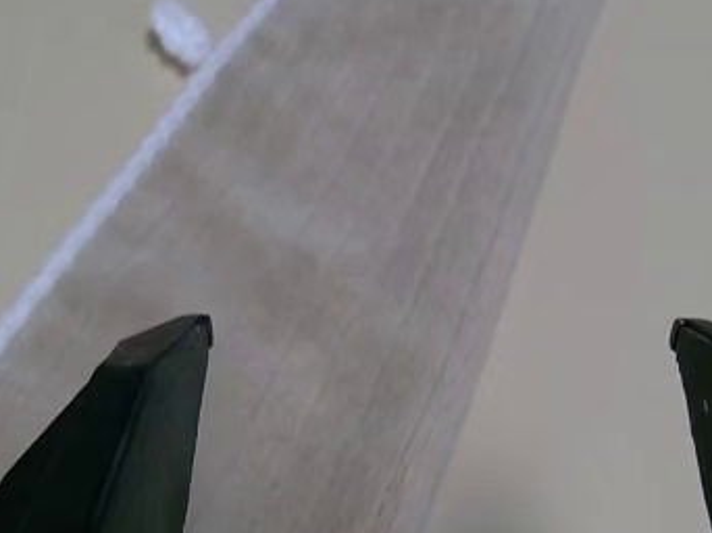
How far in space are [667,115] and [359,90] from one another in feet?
0.332

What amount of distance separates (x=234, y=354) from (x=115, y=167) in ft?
0.254

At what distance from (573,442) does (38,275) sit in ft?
0.483

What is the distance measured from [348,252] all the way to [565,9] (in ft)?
0.454

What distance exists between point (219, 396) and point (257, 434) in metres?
0.014

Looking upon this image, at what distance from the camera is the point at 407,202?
9.31 inches

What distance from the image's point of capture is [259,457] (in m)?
0.193

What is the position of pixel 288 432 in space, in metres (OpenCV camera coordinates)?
(-0.016, 0.039, 0.196)

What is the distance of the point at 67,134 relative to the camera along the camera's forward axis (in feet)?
0.847

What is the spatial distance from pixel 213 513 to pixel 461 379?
0.223 ft

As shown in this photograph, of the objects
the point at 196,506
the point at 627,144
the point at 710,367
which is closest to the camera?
the point at 710,367

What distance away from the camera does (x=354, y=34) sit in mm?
282

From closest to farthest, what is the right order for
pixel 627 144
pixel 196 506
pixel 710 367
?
pixel 710 367
pixel 196 506
pixel 627 144

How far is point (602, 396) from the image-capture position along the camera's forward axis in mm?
207

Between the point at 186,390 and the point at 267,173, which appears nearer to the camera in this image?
the point at 186,390

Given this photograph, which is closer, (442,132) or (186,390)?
(186,390)

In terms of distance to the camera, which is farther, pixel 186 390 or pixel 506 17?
pixel 506 17

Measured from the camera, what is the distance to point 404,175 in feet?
0.794

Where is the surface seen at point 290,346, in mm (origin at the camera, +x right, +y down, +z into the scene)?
(-17, 20, 210)

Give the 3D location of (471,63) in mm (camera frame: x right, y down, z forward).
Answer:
(39, -68, 274)

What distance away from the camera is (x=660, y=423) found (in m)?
0.202

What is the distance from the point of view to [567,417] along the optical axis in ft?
0.666

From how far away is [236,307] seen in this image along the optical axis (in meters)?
0.217
